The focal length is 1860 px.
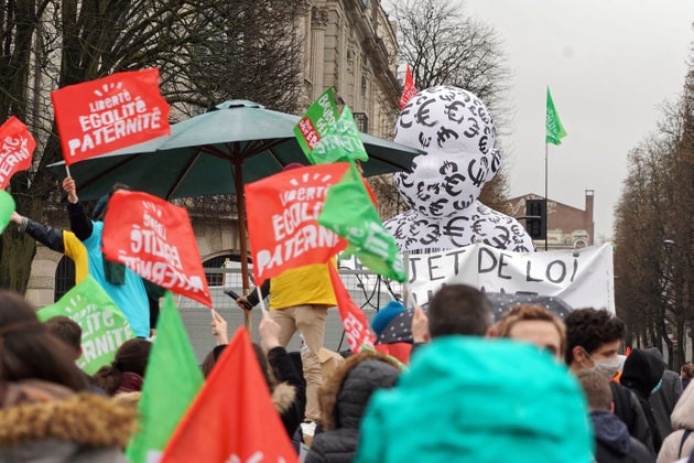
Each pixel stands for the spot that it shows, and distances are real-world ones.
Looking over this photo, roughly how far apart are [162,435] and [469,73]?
193 ft

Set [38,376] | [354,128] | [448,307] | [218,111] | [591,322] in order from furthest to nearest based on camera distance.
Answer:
1. [218,111]
2. [354,128]
3. [591,322]
4. [448,307]
5. [38,376]

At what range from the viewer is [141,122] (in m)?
11.0

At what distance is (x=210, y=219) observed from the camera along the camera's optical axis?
47417 mm

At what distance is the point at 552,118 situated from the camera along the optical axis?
4017 centimetres

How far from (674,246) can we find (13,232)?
161ft

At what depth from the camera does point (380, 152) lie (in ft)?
48.5

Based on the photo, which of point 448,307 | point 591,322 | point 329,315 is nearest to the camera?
point 448,307

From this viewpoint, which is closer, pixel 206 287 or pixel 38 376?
pixel 38 376

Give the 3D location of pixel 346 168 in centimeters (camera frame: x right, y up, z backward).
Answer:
(0, 28, -817)

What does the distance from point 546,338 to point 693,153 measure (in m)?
49.4

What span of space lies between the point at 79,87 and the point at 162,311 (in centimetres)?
512

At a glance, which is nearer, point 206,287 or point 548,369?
point 548,369

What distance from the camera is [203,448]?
15.6 feet

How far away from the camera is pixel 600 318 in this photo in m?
8.53

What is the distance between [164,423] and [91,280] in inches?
157

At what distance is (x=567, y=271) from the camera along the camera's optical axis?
45.9 ft

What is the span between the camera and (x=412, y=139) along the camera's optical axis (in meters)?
19.1

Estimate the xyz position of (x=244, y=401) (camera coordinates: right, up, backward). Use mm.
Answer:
(-270, -447, -4891)

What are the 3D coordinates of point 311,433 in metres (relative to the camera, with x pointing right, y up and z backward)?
(-0.23, -1.32, -12.17)

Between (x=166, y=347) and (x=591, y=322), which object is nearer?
(x=166, y=347)

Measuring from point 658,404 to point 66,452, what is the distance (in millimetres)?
8983

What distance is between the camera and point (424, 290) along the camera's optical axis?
13598 mm
